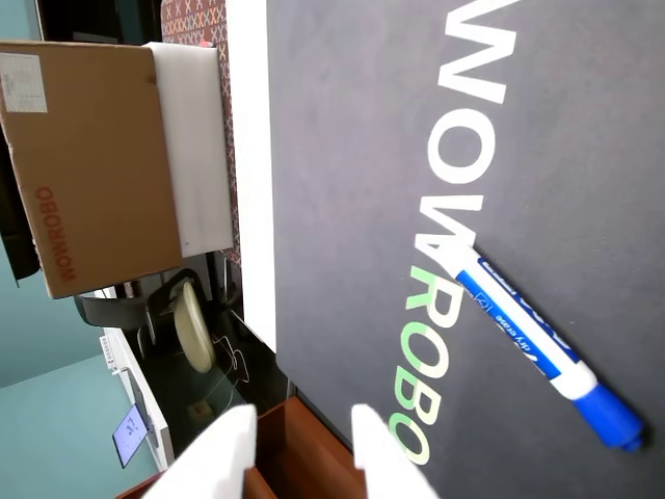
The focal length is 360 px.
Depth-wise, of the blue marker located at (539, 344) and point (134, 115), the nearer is the blue marker located at (539, 344).
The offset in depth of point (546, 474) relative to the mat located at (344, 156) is -7cm.
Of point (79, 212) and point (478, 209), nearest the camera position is point (478, 209).
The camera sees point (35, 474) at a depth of 210cm.
